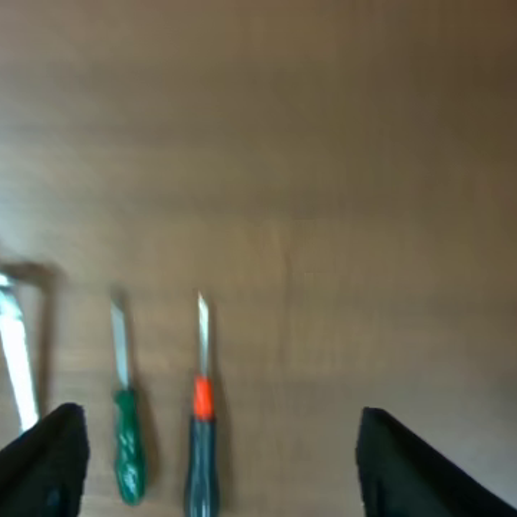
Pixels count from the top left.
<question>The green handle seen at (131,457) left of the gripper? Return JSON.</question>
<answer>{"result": true}</answer>
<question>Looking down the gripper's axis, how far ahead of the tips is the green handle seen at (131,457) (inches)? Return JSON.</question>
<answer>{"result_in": 5.6}</answer>
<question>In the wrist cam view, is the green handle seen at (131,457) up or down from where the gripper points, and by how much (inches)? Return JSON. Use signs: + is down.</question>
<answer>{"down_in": 6.5}</answer>
